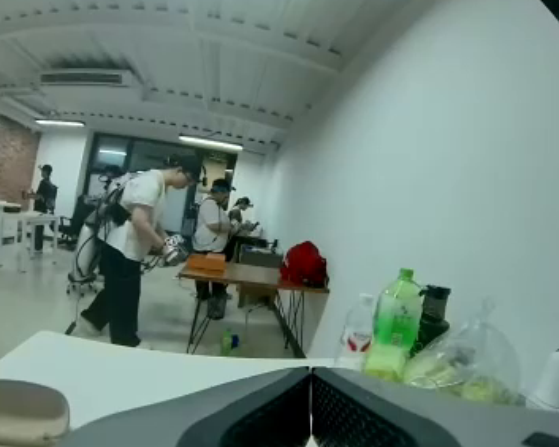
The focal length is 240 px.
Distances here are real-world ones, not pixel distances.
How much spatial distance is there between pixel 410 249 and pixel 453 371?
65.2cm

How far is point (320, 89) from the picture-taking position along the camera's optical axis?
113.28 inches

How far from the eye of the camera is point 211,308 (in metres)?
2.443

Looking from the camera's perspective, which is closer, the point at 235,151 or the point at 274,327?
the point at 274,327

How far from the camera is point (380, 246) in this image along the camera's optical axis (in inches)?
44.00

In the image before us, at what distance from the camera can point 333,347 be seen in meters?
1.333

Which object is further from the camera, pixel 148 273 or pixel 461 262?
pixel 148 273

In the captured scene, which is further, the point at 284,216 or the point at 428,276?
the point at 284,216

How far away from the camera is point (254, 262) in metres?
2.925

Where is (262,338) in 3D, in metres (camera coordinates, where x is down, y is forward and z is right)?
(1.108, 2.163, -0.186)

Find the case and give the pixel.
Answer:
(10, 419)

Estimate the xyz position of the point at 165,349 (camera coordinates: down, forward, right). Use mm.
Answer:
(991, 1710, -948)

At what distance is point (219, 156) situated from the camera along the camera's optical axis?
4.451 m

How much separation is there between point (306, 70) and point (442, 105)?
212.6 centimetres

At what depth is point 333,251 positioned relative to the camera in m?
1.639

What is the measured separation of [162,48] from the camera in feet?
7.896

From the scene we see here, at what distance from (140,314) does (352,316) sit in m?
2.472

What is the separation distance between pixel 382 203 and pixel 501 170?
2.097 ft
